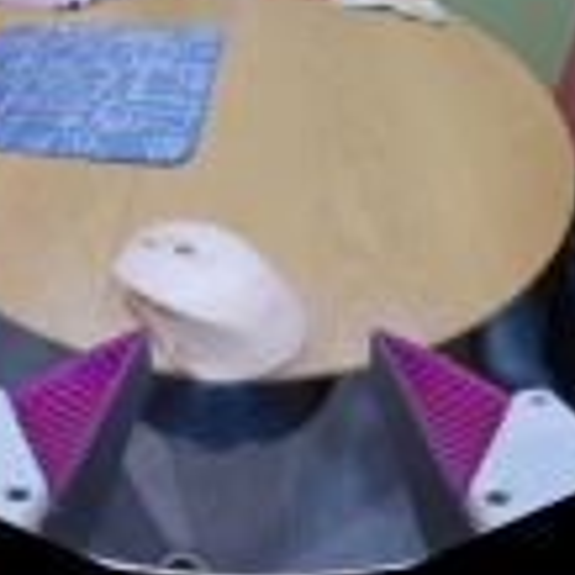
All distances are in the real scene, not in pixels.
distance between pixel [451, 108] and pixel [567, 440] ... 16.7 inches
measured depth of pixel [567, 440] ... 3.4 inches
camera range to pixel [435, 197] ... 13.6 inches
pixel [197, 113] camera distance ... 14.4 inches
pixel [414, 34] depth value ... 21.4 inches
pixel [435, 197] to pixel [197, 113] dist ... 8.3 inches
